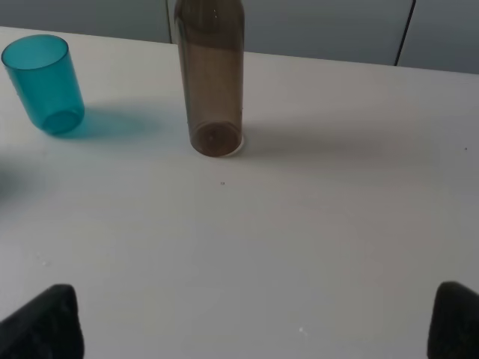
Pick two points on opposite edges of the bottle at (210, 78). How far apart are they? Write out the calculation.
Real span ≈ 5.9 cm
Edge pixels: (182, 78), (242, 78)
Apparent span = 242 - 182 = 60 px
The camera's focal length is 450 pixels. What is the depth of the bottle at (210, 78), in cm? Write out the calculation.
Distance from the camera = focal length * real span / apparent span = 450 * 5.9 / 60 = 44.2 cm
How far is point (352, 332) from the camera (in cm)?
37.3
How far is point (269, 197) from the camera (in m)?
0.469
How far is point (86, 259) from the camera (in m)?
0.415
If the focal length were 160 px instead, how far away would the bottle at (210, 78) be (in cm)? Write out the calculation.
Distance from the camera = focal length * real span / apparent span = 160 * 5.9 / 60 = 15.7 cm
